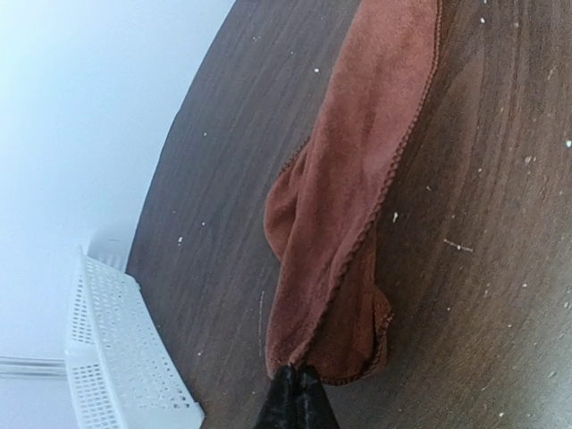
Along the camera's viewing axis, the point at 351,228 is 178 mm out.
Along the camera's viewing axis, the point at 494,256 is 136 mm out.
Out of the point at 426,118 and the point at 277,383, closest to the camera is the point at 277,383.
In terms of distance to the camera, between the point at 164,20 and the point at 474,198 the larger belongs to the point at 164,20.
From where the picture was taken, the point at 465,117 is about 158 mm away.
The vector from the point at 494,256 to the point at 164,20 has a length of 518 mm.
